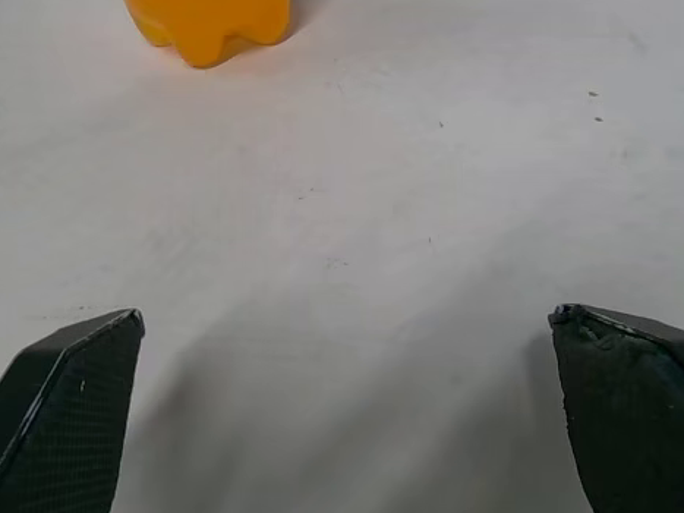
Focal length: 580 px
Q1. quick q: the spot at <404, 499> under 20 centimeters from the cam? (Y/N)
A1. Y.

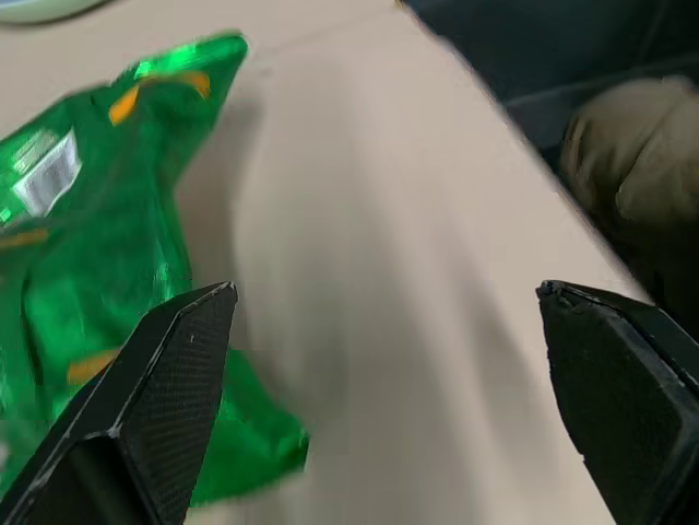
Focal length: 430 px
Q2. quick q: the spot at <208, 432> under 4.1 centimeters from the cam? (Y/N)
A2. N.

